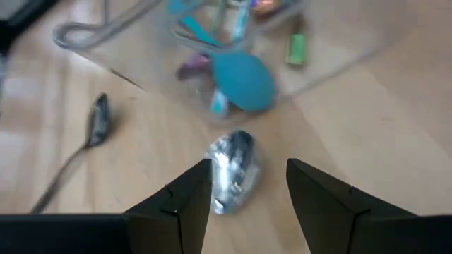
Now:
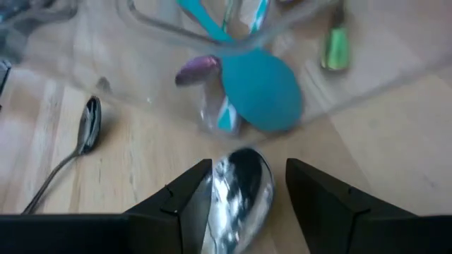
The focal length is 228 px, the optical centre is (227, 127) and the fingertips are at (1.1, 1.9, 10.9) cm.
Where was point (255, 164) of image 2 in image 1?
[245, 142]
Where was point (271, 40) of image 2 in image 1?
[250, 44]
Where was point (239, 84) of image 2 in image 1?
[228, 78]
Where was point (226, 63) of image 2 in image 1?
[217, 61]
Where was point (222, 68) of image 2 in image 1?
[213, 64]
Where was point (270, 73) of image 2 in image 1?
[250, 68]
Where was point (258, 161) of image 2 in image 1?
[248, 141]
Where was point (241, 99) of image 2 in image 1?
[229, 89]
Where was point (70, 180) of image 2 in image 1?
[82, 172]
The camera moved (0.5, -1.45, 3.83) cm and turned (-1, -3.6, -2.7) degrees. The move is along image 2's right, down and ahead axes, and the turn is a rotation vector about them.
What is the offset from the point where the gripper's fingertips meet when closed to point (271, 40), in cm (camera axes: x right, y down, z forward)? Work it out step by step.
In image 1: (250, 44)
Lens distortion: small
Corrected for the turn = (250, 44) rotated by (1, 3.6, 2.7) degrees = (269, 40)
Shift in x = 269 - 271 = -2 px, too small to triangulate
Depth by eye ≈ 14.4 cm
Right of the camera = (x - centre x) × depth / focal length = (271 - 227) × 14.4 / 228 = 2.8 cm
Down from the camera = (y - centre y) × depth / focal length = (40 - 127) × 14.4 / 228 = -5.5 cm
From the fingertips = (right, down, depth) - fingertips = (2.8, -5.5, 14.4) - (1.1, 1.9, 10.9) = (1.7, -7.4, 3.5) cm
Would closing now pinch that exact spot? no
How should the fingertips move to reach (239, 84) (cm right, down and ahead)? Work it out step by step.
In image 1: (228, 78)
Lens distortion: small
Corrected for the turn = (228, 78) rotated by (1, 3.6, 2.7) degrees = (245, 74)
Shift in y = 74 - 84 = -10 px
Pixels from centre = 74 - 127 = -53 px
Depth = (focal length × move down - pixels from centre × move ahead) / shift = (228 × (-1.45) - (-53) × 3.83) / (-10) = (-330.6 - (-202.99)) / (-10) = -127.61 / (-10) = 12.8 cm
Right of the camera = (x - centre x) × depth / focal length = (239 - 227) × 12.8 / 228 = 0.7 cm
Down from the camera = (y - centre y) × depth / focal length = (84 - 127) × 12.8 / 228 = -2.4 cm
From the fingertips = (right, down, depth) - fingertips = (0.7, -2.4, 12.8) - (1.1, 1.9, 10.9) = (-0.4, -4.3, 1.9) cm
Would closing now pinch that exact spot? no
